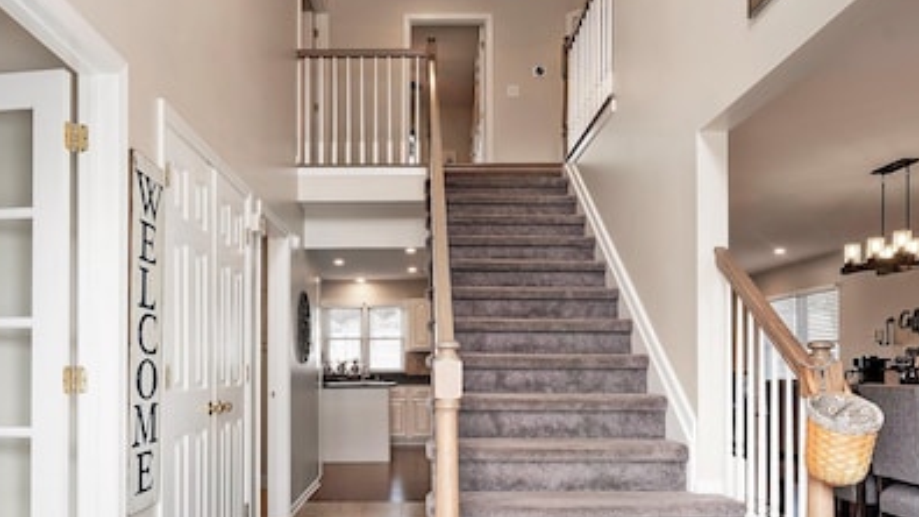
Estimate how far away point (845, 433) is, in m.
2.303
